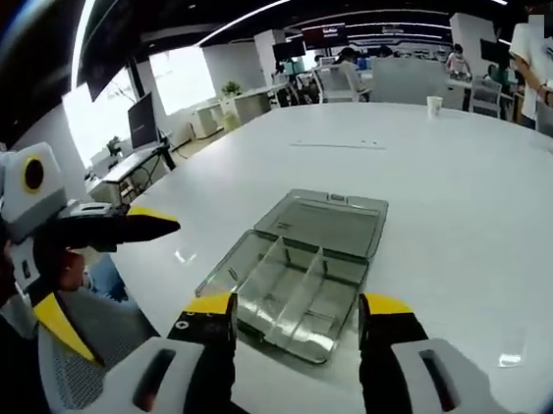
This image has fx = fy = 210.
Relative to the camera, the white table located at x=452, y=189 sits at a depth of 28 centimetres.
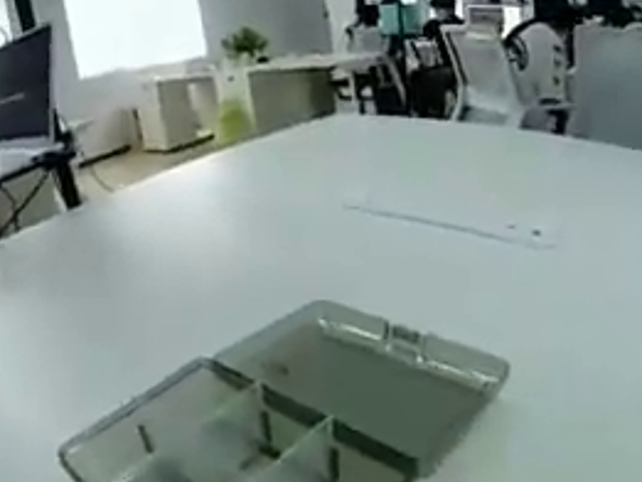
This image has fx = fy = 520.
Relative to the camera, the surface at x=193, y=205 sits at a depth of 79 centimetres.
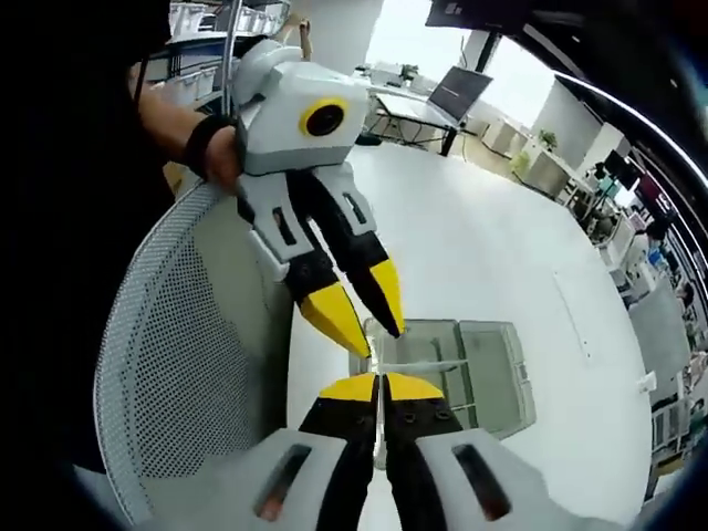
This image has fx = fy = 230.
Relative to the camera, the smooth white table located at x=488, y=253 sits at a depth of 45 centimetres.
